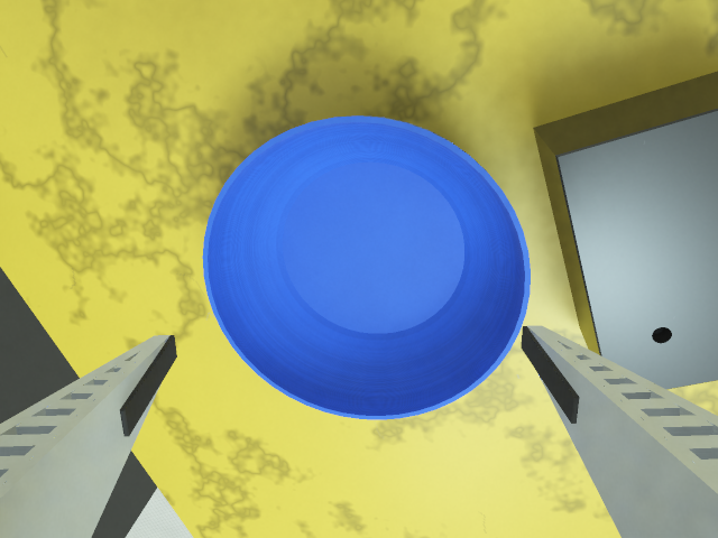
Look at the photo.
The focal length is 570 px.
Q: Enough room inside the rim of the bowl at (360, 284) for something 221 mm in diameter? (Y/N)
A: N
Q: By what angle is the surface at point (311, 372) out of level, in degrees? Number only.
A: 62
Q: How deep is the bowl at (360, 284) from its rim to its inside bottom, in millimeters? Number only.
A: 29
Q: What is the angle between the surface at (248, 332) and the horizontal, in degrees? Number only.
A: 69
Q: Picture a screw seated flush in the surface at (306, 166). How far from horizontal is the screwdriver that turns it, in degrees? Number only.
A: 46
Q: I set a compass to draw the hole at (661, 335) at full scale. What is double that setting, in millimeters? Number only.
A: 5
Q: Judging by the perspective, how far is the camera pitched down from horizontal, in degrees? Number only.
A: 66
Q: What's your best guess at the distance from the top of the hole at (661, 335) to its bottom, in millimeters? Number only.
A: 6
